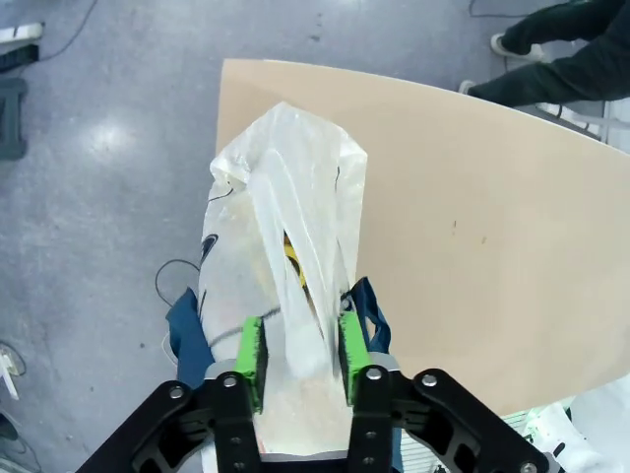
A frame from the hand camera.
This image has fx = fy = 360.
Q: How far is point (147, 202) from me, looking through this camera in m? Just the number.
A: 1.30
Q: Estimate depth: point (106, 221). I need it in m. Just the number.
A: 1.30
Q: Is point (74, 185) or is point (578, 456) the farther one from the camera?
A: point (74, 185)
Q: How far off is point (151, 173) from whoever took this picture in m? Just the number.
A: 1.26
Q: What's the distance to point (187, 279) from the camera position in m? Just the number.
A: 1.43
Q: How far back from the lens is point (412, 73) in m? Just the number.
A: 1.23
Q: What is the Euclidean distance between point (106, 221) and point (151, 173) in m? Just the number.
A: 0.29
